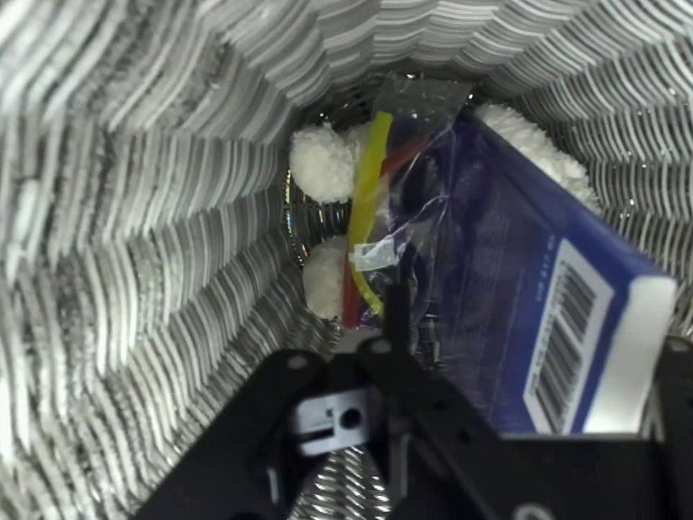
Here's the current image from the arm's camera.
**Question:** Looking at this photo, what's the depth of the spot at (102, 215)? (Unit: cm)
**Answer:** 13.7

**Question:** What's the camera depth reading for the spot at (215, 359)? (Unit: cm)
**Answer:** 21.2

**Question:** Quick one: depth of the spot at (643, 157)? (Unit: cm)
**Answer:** 25.8

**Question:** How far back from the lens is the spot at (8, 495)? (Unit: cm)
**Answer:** 10.8

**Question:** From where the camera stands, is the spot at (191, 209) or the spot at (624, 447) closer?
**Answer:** spot at (624, 447)

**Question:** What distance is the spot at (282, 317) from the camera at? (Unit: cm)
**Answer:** 29.3

